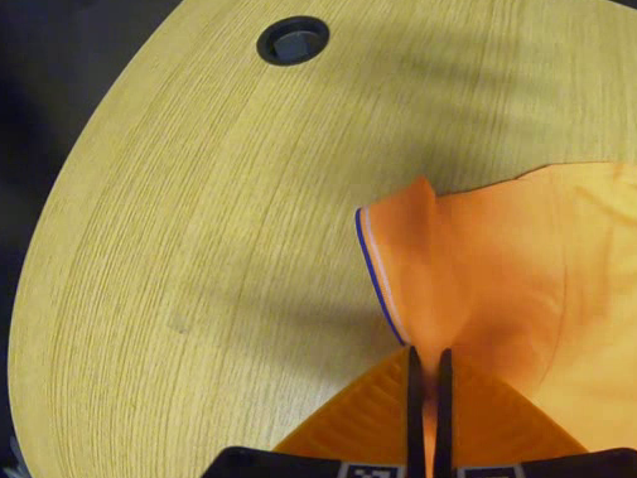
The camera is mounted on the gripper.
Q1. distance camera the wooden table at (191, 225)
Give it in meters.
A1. Its depth is about 0.244 m.

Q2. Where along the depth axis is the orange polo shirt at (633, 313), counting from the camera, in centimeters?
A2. 17.5 cm, roughly.

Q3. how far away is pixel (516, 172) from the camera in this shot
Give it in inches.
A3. Approximately 8.6 in.

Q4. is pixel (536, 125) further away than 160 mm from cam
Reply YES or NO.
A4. YES

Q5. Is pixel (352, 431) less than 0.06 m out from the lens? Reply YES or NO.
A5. NO

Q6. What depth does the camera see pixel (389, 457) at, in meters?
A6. The camera is 0.087 m from pixel (389, 457).

